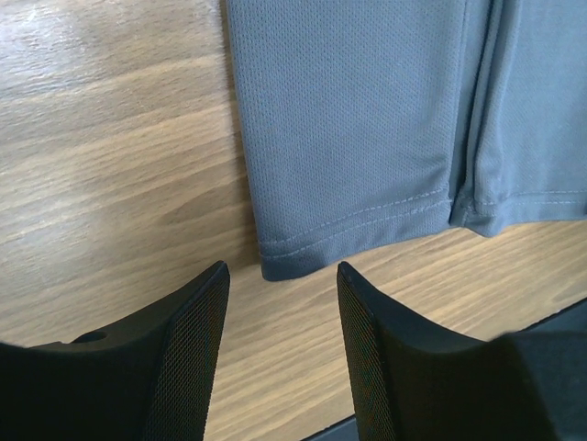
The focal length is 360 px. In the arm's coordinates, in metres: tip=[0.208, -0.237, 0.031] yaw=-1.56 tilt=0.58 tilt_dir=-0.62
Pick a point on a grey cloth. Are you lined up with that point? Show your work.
Grey cloth: pixel (400, 119)
Going straight down, the gripper lands at: (273, 259)
Error right in the picture: about 0.063 m
Error up in the picture: about 0.055 m
Picture right, in the arm's axes = (cos(yaw), sin(yaw)) = (cos(-1.56), sin(-1.56)) = (0.011, -1.000)
Picture up, in the arm's axes = (-sin(yaw), cos(yaw)) = (1.000, 0.011)
Move = error right * picture right + error up * picture up = 0.063 * (0.011, -1.000) + 0.055 * (1.000, 0.011) = (0.056, -0.062) m
Goal = tip + move = (0.208, -0.237) + (0.056, -0.062) = (0.264, -0.299) m
Length of the move = sqrt(0.056^2 + (-0.062)^2) = 0.084 m
Lined up (within 0.02 m)? 0.084 >= 0.02, so no
